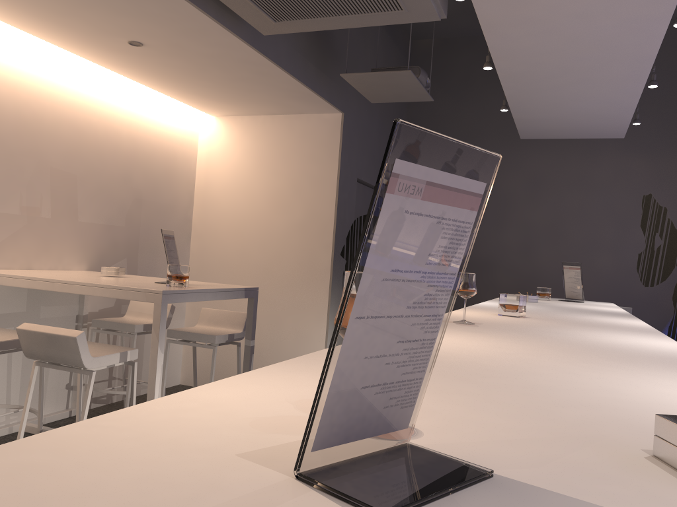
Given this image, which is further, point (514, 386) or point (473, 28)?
point (473, 28)

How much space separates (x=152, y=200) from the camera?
5126mm

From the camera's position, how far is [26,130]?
3.92 meters

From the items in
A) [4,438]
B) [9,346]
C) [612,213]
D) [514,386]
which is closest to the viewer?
[514,386]

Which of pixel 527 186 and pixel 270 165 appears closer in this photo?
pixel 270 165

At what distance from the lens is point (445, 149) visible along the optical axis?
1.78 feet

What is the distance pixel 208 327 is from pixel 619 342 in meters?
3.03

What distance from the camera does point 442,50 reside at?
688 centimetres

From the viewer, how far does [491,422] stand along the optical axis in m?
0.81

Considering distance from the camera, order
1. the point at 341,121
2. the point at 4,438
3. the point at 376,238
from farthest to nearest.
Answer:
the point at 341,121, the point at 4,438, the point at 376,238

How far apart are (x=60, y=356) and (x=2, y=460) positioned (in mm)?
2573

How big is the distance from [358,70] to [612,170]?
2.92 meters

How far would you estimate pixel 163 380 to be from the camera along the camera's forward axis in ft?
13.2

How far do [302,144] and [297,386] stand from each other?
450cm

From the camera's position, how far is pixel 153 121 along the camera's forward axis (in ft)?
16.6

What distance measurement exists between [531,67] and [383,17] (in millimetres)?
1139

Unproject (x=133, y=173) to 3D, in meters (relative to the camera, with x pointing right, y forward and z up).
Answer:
(-1.71, 4.88, 0.66)

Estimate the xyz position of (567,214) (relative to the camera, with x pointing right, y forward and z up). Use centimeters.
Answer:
(246, 631, 42)

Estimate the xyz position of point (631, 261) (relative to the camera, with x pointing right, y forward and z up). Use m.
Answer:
(3.03, 6.07, -0.09)

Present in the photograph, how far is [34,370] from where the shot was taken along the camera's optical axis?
303cm

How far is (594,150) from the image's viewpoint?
623 centimetres

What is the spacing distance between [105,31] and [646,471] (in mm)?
3770

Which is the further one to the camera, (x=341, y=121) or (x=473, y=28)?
(x=473, y=28)
